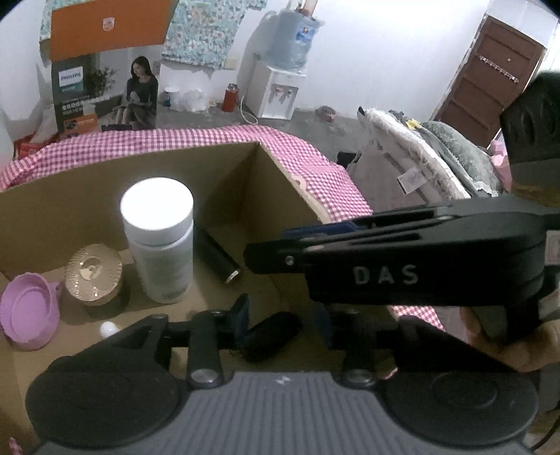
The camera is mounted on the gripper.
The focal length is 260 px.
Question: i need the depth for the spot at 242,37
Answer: roughly 1362 mm

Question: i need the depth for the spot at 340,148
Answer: roughly 1767 mm

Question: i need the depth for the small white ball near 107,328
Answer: roughly 197 mm

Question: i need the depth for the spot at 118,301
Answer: roughly 202 mm

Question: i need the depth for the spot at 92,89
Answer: roughly 694 mm

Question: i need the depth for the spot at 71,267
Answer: roughly 178 mm

